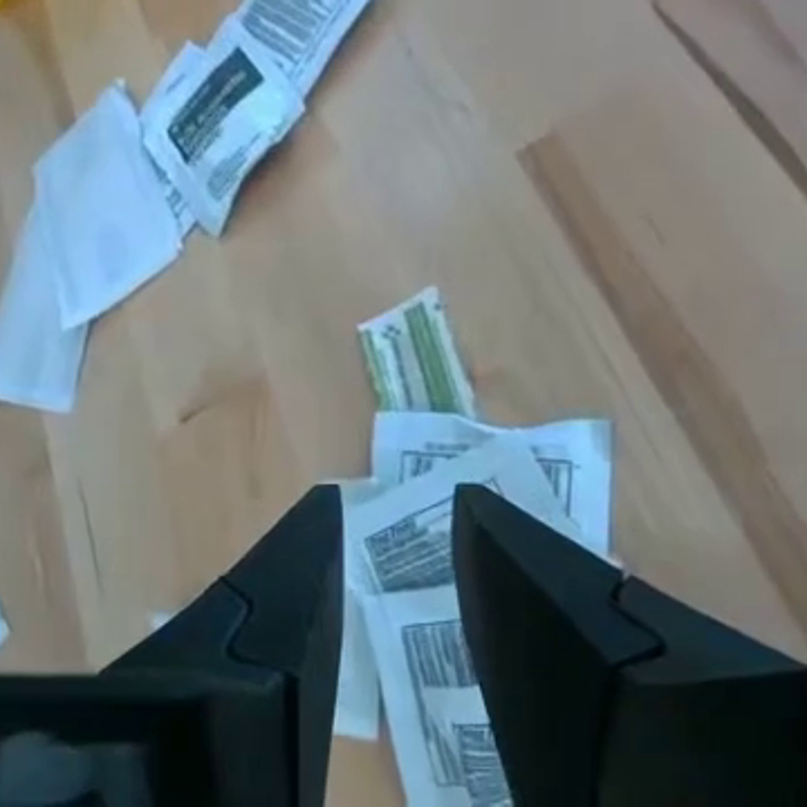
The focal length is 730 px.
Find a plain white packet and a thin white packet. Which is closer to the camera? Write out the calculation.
Plain white packet: at (115, 236), depth ≈ 25.2 cm
Thin white packet: at (229, 110), depth ≈ 22.9 cm
Comparison: 22.9 < 25.2
Answer: thin white packet
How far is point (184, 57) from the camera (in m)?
0.25
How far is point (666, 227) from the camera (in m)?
0.16
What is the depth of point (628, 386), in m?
0.16
